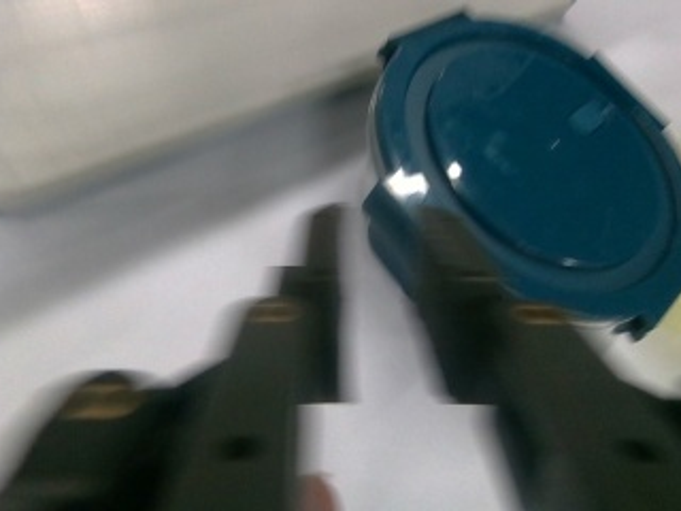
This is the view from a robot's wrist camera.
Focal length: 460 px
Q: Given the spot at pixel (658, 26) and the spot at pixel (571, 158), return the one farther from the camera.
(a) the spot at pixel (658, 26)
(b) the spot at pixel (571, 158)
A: (a) the spot at pixel (658, 26)
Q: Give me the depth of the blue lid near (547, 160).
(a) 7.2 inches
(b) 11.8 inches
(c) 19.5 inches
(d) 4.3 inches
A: (a) 7.2 inches
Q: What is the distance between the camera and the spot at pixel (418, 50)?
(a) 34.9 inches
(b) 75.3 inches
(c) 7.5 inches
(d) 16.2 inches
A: (c) 7.5 inches
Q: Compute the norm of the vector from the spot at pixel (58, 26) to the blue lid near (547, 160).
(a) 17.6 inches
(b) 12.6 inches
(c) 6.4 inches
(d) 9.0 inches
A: (d) 9.0 inches
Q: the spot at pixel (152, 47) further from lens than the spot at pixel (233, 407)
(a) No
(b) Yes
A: (b) Yes
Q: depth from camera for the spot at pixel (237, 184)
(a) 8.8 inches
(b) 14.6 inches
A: (a) 8.8 inches
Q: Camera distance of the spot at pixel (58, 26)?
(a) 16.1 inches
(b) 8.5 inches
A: (b) 8.5 inches
